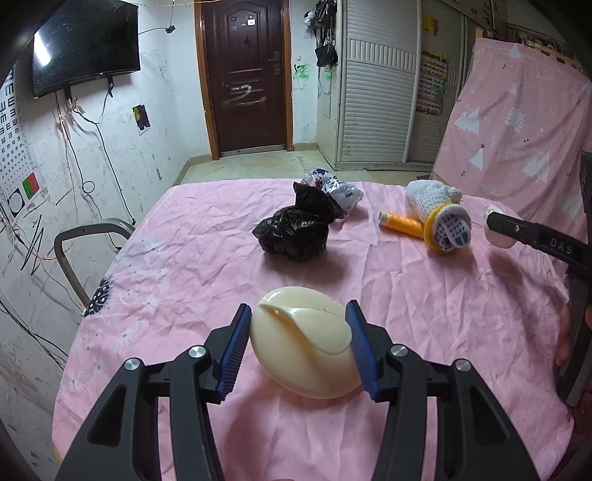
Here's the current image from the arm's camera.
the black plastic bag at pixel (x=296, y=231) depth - 17 centimeters.
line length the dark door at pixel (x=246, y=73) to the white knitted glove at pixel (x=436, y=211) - 240 centimeters.
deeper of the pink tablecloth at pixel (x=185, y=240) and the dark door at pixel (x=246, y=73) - The dark door.
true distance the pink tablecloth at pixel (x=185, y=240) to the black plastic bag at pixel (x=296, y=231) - 12 centimeters.
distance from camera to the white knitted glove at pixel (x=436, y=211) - 17 centimeters.
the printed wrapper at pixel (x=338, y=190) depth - 23 centimeters.
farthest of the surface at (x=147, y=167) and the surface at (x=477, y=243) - The surface at (x=147, y=167).
